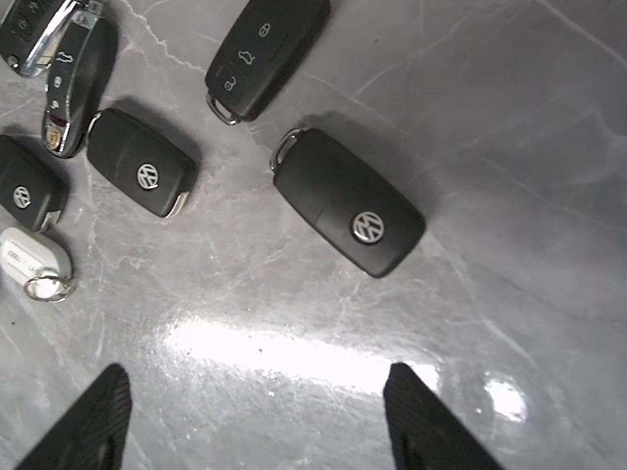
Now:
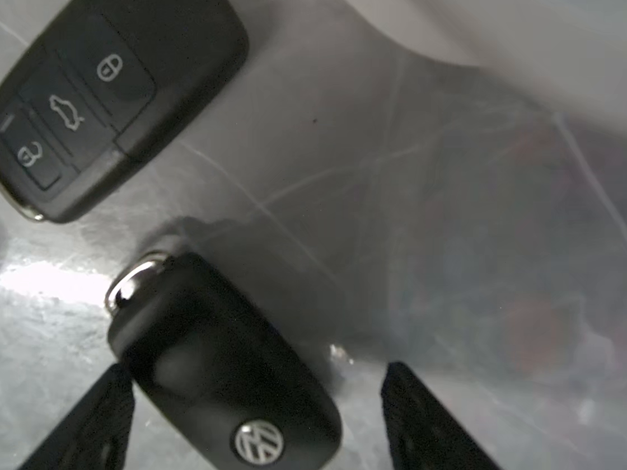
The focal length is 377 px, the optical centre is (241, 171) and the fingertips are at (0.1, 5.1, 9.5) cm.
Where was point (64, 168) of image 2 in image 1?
[246, 84]
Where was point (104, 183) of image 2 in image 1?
[267, 89]
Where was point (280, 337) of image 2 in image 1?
[376, 172]
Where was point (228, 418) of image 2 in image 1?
[346, 214]
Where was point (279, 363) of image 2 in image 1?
[372, 179]
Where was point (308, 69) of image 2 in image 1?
[367, 13]
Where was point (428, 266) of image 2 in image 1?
[469, 112]
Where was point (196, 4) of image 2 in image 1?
out of view
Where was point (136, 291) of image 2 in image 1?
[285, 156]
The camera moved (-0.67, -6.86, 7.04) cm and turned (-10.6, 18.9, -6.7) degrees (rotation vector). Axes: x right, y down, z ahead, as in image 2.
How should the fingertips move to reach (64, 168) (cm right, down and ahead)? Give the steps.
Match in image 1: (246, 84)
Lens distortion: small
Without the rotation = (246, 84) rotated by (10.6, -18.9, 6.7) degrees = (130, -7)
Disparity in y = -7 - 168 = -175 px
Pixels from centre = -7 - 171 = -178 px
Depth = (focal length * move down - pixels from centre * move ahead) / disparity = (377 * (-6.86) - (-178) * 7.04) / (-175) = (-2586.22 - (-1253.12)) / (-175) = -1333.1 / (-175) = 7.6 cm
Right of the camera = (x - centre x) * depth / focal length = (64 - 241) * 7.6 / 377 = -3.6 cm
Down from the camera = (y - centre y) * depth / focal length = (168 - 171) * 7.6 / 377 = -0.1 cm
Offset = (right, down, depth) - fingertips = (-3.6, -0.1, 7.6) - (0.1, 5.1, 9.5) = (-3.7, -5.2, -1.9) cm
Would the fingertips close on that exact spot? no
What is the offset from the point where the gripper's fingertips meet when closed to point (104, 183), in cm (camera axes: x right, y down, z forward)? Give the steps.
Match in image 1: (267, 89)
Lens distortion: small
Without the rotation = (267, 89) rotated by (10.6, -18.9, 6.7) degrees = (153, 4)
Disparity in y = 4 - 183 = -179 px
Pixels from centre = 4 - 171 = -167 px
Depth = (focal length * move down - pixels from centre * move ahead) / disparity = (377 * (-6.86) - (-167) * 7.04) / (-179) = (-2586.22 - (-1175.68)) / (-179) = -1410.54 / (-179) = 7.9 cm
Right of the camera = (x - centre x) * depth / focal length = (104 - 241) * 7.9 / 377 = -2.9 cm
Down from the camera = (y - centre y) * depth / focal length = (183 - 171) * 7.9 / 377 = 0.3 cm
Offset = (right, down, depth) - fingertips = (-2.9, 0.3, 7.9) - (0.1, 5.1, 9.5) = (-3.0, -4.8, -1.6) cm
Would the fingertips close on that exact spot? no
